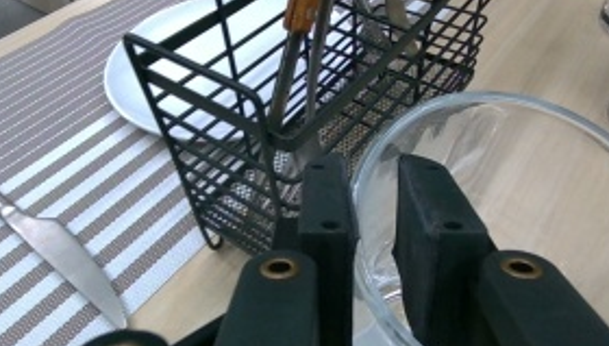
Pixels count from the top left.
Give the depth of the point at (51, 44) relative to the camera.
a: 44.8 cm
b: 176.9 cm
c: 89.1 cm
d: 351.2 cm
a
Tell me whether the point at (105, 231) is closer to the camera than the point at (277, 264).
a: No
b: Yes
a
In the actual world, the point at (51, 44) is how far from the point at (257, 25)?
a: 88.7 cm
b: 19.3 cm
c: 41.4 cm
b
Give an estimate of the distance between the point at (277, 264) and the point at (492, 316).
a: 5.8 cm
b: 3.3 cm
b
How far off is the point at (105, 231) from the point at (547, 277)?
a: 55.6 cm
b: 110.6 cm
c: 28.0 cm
c
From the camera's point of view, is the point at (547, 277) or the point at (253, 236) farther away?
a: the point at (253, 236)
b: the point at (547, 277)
a
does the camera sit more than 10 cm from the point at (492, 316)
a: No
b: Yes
a
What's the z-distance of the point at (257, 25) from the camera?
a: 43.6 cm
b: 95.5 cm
a
